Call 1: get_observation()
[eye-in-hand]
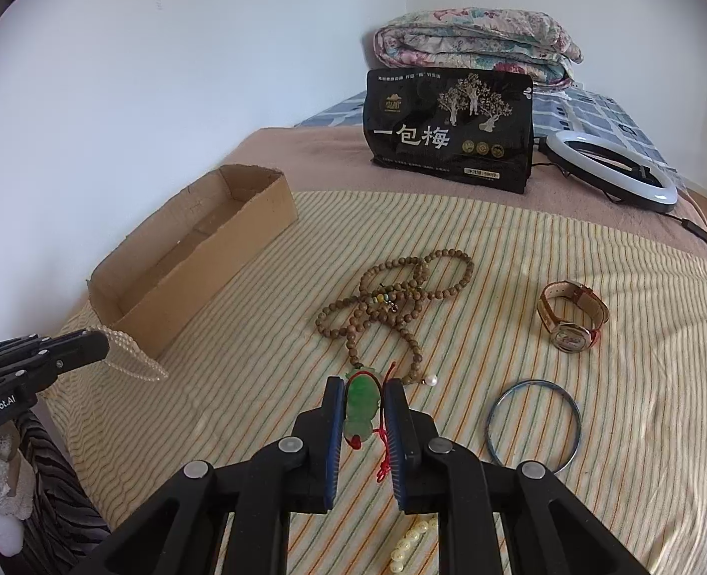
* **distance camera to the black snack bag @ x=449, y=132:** 352 millimeters
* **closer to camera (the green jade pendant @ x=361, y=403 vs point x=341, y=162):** The green jade pendant @ x=361, y=403
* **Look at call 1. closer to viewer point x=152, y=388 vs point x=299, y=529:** Point x=299, y=529
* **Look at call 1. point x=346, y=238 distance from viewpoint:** 328 millimeters
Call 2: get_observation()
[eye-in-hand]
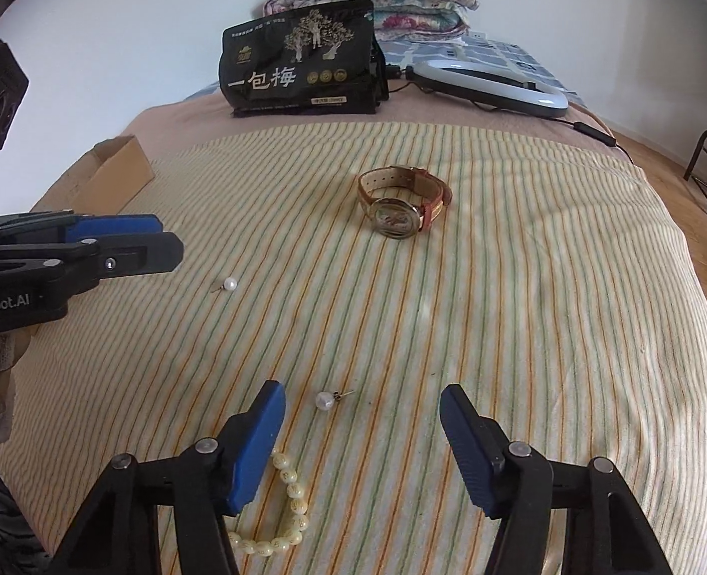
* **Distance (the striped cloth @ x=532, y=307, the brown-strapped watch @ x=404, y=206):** 97 millimeters
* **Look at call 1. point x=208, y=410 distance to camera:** 217 millimeters
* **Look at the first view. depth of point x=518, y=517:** 51 millimeters
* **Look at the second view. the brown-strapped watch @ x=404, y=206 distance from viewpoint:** 181 millimeters
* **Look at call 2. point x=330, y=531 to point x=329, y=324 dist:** 105 millimeters
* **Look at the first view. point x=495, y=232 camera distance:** 289 millimeters
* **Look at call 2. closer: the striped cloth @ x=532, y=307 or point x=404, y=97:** The striped cloth @ x=532, y=307
